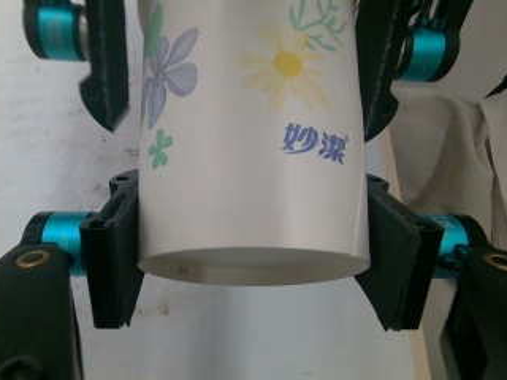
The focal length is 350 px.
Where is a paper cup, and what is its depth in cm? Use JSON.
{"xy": [254, 220], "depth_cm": 5.7}
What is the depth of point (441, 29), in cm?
9.7
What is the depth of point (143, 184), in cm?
7.1
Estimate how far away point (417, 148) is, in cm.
38.0
